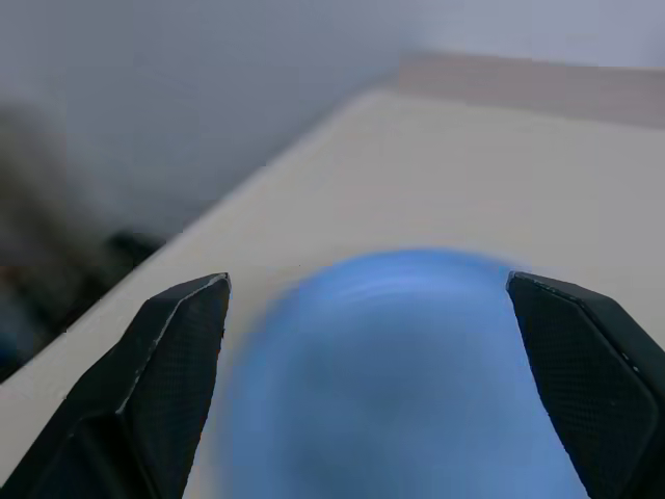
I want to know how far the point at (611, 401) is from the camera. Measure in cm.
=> approx. 6.6 cm
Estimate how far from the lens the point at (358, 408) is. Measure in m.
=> approx. 0.189 m
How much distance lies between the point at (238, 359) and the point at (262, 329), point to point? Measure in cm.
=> approx. 2.0 cm
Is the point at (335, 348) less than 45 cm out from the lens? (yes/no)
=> yes
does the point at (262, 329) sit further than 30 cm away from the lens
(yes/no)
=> no
